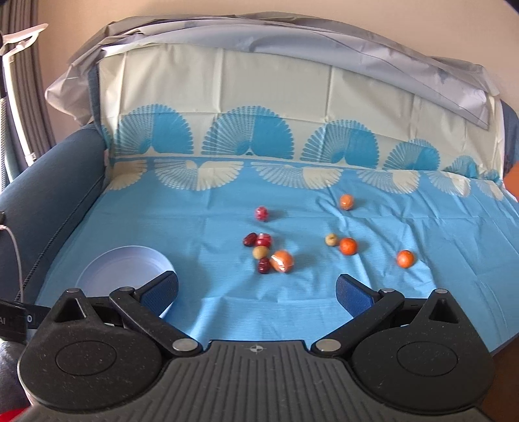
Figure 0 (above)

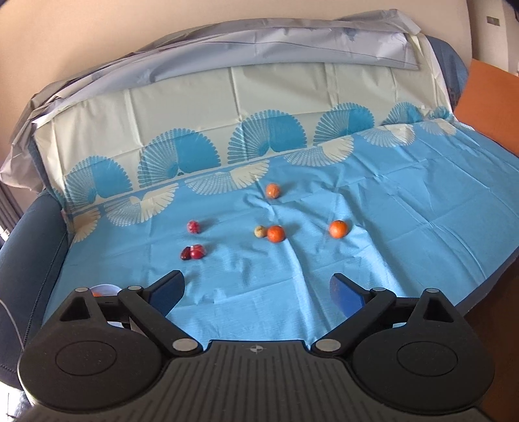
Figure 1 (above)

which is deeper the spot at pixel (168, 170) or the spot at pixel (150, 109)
The spot at pixel (168, 170)
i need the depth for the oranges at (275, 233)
Approx. 19.9 inches
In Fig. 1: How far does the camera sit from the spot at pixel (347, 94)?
Approx. 29.6 inches
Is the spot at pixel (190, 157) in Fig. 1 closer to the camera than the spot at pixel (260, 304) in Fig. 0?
No
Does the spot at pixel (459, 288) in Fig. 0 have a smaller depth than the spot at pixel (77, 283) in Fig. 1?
Yes
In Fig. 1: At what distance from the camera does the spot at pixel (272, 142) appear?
Approx. 30.8 inches
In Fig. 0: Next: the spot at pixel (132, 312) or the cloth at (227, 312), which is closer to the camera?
The spot at pixel (132, 312)
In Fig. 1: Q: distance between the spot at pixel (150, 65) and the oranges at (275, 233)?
Approx. 23.5 inches
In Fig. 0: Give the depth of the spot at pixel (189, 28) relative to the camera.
Approx. 20.5 inches
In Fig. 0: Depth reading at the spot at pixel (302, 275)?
Approx. 17.0 inches
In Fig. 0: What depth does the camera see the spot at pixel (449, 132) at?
Approx. 26.8 inches
